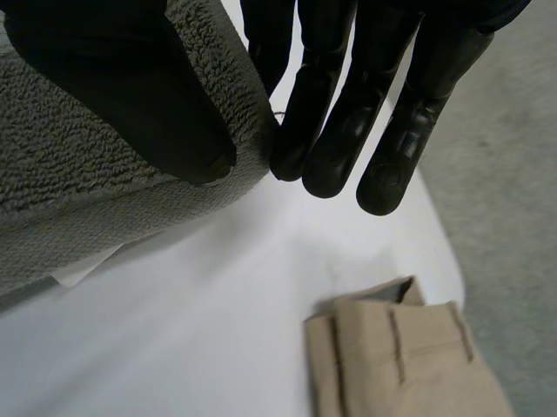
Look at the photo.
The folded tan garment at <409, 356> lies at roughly 10 inches from the camera.
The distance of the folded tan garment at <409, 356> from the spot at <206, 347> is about 6 inches.
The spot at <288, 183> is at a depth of 11 inches.
